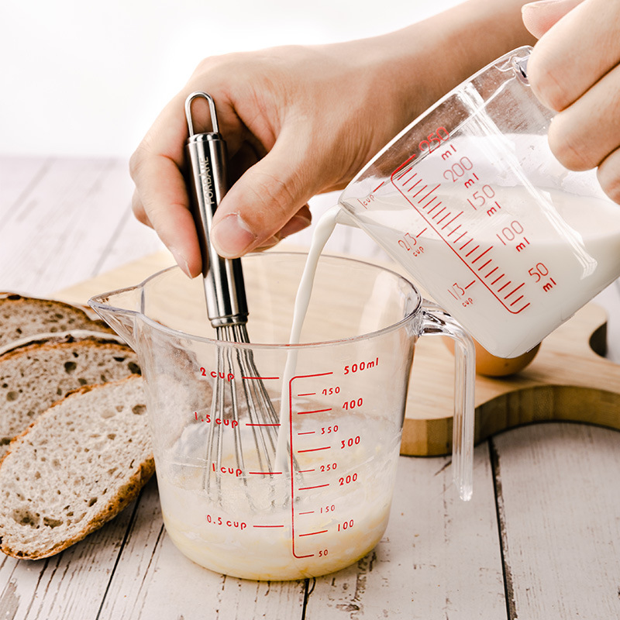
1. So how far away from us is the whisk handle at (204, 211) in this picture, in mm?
roughly 459 millimetres
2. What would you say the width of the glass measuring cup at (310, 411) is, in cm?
roughly 12.6 centimetres
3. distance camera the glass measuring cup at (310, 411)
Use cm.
roughly 42.8 centimetres
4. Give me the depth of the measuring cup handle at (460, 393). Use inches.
roughly 17.6 inches
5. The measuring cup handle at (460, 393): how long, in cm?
roughly 7.3 centimetres
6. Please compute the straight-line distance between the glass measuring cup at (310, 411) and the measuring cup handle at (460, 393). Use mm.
roughly 60 millimetres
